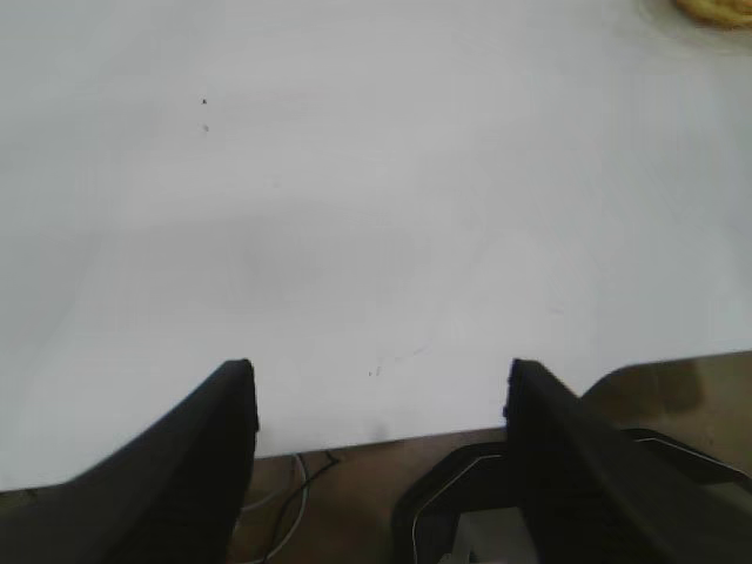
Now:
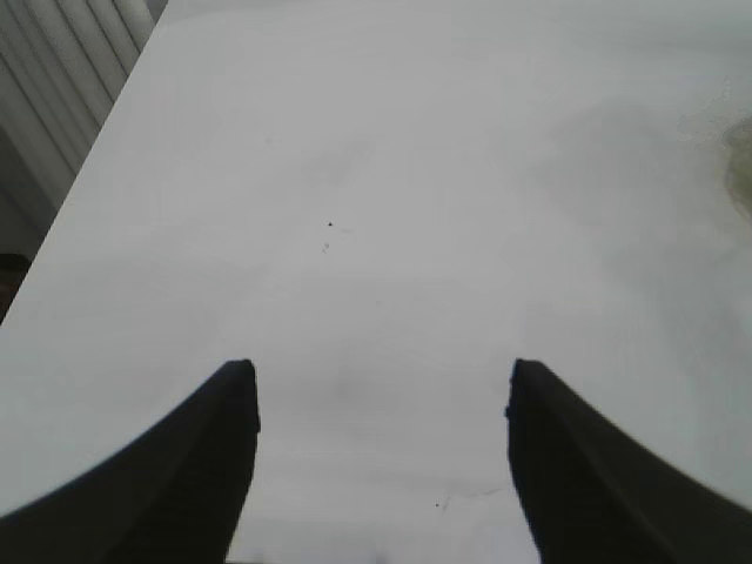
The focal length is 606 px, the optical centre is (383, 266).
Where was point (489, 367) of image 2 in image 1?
[403, 223]
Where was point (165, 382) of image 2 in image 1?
[60, 303]
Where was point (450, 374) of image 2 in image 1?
[364, 238]
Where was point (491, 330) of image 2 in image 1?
[400, 183]
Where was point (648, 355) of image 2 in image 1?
[559, 181]
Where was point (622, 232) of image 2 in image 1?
[525, 46]
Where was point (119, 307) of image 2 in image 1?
out of view
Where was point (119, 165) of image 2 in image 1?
out of view
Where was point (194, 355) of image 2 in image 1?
[85, 267]
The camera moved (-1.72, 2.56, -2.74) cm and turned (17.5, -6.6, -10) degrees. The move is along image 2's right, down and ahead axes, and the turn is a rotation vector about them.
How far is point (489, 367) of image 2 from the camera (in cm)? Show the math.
Same point in image 1: (403, 223)
Lens distortion: small
Corrected for the turn = (403, 223) rotated by (-17.5, 6.6, 10) degrees = (466, 421)
Disparity in y = 421 - 367 = 54 px
Pixels from centre = 421 - 266 = 155 px
Depth = (focal length * move down - pixels from centre * move ahead) / disparity = (606 * 2.56 - 155 * (-2.74)) / 54 = (1551.36 - (-424.7)) / 54 = 1976.06 / 54 = 36.6 cm
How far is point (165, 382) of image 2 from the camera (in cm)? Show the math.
Same point in image 1: (60, 303)
Lens distortion: small
Corrected for the turn = (60, 303) rotated by (-17.5, 6.6, 10) degrees = (113, 438)
Disparity in y = 438 - 382 = 56 px
Pixels from centre = 438 - 266 = 172 px
Depth = (focal length * move down - pixels from centre * move ahead) / disparity = (606 * 2.56 - 172 * (-2.74)) / 56 = (1551.36 - (-471.28)) / 56 = 2022.64 / 56 = 36.1 cm
